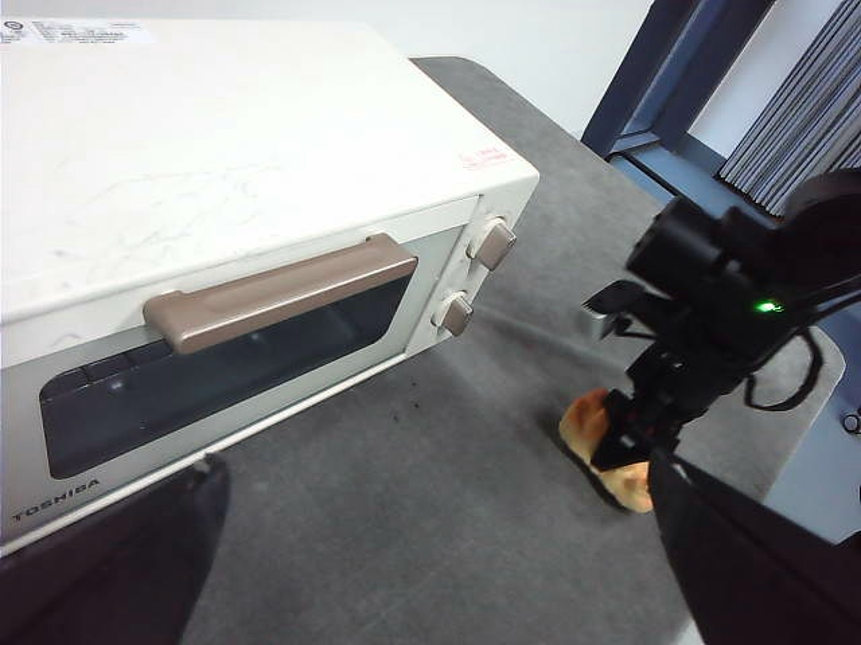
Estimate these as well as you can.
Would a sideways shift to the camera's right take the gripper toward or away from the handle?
Away from.
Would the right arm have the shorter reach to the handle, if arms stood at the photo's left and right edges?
No.
